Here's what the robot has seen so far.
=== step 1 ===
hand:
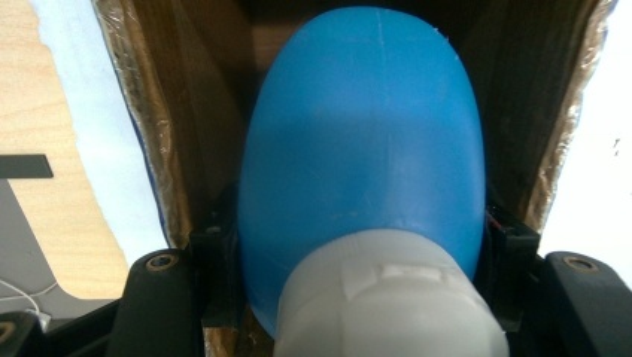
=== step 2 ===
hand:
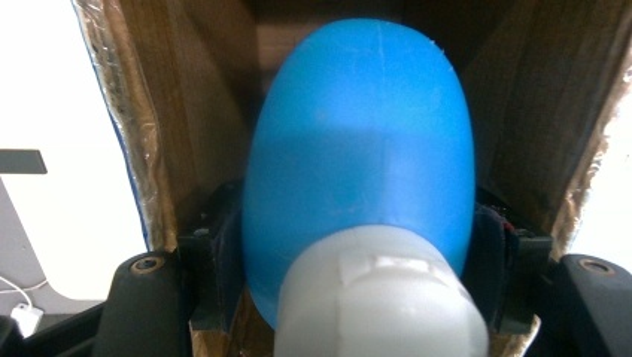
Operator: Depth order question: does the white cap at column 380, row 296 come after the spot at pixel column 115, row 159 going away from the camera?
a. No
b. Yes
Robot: a. No
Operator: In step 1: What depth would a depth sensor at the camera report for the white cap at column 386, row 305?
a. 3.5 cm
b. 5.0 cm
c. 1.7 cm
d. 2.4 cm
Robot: b. 5.0 cm
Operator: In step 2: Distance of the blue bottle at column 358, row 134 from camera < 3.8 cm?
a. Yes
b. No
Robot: b. No
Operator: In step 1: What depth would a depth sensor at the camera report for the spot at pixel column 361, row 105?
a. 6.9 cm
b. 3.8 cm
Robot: a. 6.9 cm
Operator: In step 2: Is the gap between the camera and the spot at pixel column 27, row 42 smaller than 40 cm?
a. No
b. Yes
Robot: b. Yes
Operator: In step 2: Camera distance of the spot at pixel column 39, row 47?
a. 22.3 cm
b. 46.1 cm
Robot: a. 22.3 cm
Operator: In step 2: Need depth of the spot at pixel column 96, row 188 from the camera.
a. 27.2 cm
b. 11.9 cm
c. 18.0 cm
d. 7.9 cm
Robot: a. 27.2 cm
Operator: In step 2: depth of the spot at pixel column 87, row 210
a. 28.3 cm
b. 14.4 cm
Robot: a. 28.3 cm
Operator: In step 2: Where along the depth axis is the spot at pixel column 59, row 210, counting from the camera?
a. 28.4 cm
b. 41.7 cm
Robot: a. 28.4 cm
